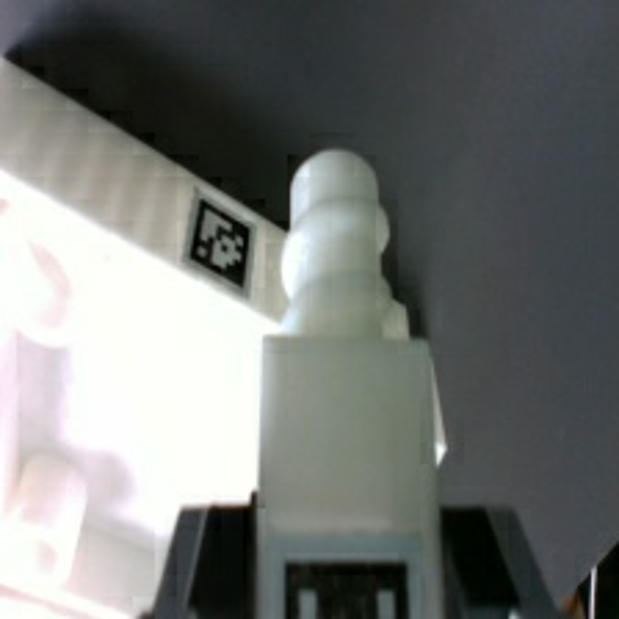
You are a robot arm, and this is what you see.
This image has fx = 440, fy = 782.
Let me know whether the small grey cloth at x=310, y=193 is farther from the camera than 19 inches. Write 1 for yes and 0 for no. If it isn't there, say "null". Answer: null
Tell me whether point x=496, y=92 is closer to the camera than the panel at x=111, y=332. Write 1 for yes and 0 for no. If it isn't there, say "null". Answer: 1
